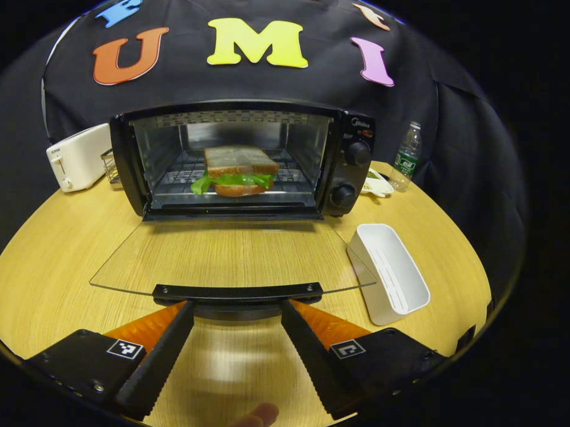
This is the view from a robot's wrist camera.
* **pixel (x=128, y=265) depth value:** 7.3 inches
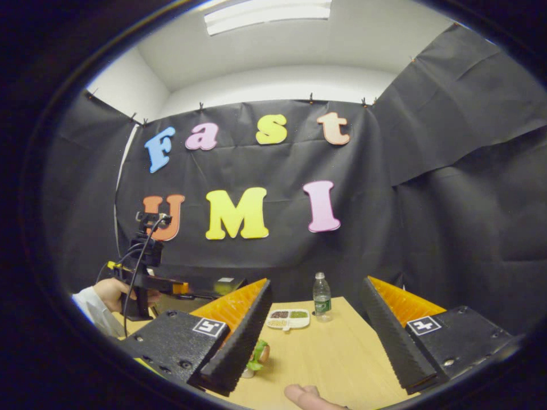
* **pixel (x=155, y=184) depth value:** 40.6 inches
